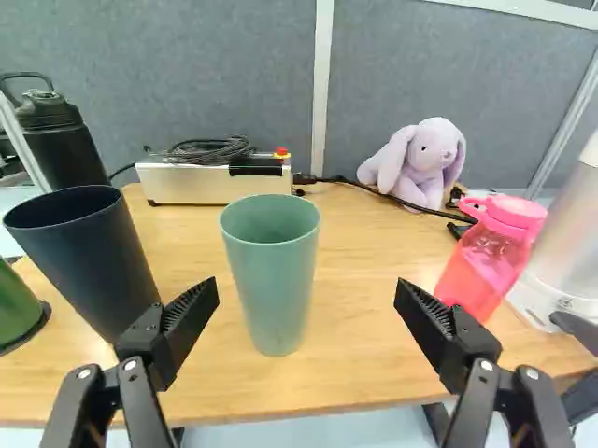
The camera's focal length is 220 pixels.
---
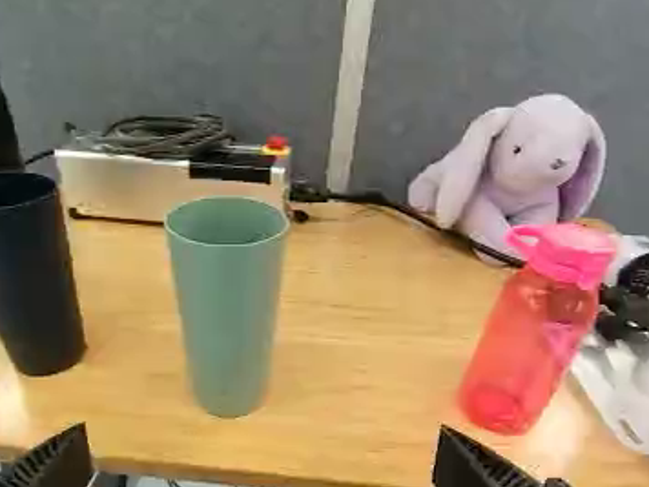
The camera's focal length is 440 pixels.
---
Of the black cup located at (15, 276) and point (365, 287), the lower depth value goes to the black cup located at (15, 276).
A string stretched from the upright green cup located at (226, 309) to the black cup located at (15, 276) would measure 0.176 m.
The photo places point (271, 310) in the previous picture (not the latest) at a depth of 0.200 m.
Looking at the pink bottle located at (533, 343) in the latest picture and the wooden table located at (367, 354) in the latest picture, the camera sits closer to the pink bottle.
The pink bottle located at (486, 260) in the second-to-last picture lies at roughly 0.233 m from the camera.
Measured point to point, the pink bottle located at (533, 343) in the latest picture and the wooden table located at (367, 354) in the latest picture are 0.160 m apart.
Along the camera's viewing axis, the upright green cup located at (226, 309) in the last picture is 0.293 m out.
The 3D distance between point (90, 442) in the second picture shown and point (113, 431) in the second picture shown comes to 0.020 m.
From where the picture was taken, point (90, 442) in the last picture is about 0.301 m away.
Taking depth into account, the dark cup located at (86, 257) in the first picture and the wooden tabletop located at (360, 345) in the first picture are 0.288 m apart.
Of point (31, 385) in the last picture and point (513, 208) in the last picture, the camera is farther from point (513, 208) in the last picture.
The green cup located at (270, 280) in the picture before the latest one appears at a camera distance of 0.178 m.
